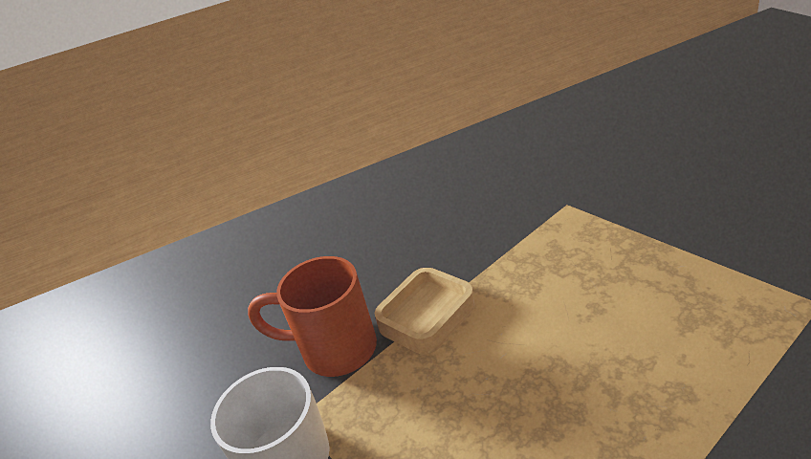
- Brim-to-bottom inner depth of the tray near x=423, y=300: 13 mm
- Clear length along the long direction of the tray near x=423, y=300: 66 mm
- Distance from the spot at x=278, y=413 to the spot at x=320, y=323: 78 mm
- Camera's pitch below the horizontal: 36 degrees
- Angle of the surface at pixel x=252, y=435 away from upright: 5 degrees
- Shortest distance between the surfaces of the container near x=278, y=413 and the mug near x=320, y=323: 41 mm
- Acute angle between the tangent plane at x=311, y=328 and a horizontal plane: 90 degrees
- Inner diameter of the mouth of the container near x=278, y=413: 65 mm
